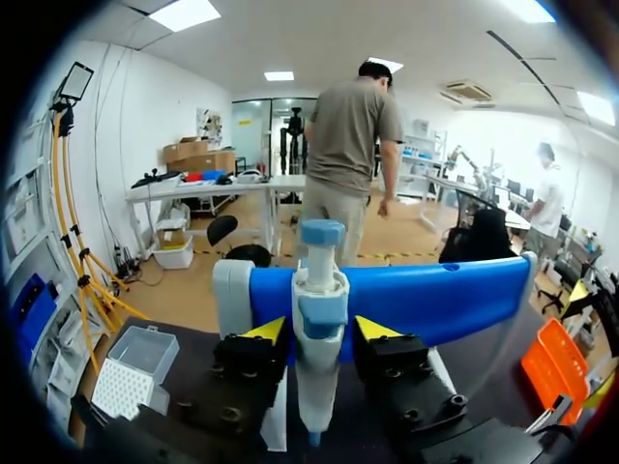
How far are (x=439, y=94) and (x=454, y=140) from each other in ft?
4.134

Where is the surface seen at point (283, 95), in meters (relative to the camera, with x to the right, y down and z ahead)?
(-0.935, -3.881, 4.363)

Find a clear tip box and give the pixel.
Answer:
(141,367)

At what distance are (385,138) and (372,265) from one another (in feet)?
4.294

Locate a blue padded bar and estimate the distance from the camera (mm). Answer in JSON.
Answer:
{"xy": [436, 300], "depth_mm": 123}

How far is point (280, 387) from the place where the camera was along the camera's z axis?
10.23 inches

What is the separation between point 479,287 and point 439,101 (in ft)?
17.538

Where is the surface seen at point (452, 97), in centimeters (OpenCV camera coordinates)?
(272.3, -297.3, 274.7)

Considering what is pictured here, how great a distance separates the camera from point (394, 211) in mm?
3417

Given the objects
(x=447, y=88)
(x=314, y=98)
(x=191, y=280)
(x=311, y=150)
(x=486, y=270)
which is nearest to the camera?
(x=486, y=270)

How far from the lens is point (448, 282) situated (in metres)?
0.121

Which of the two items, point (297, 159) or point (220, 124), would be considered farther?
point (220, 124)

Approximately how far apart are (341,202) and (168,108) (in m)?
3.126

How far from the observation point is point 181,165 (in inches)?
91.37

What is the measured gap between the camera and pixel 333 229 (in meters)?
0.082

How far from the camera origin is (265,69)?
2.808m

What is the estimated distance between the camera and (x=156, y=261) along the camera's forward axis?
1.722m

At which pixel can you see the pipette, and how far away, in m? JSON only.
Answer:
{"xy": [318, 329], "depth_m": 0.080}

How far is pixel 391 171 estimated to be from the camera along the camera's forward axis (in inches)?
36.30

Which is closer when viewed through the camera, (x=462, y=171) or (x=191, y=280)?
(x=191, y=280)
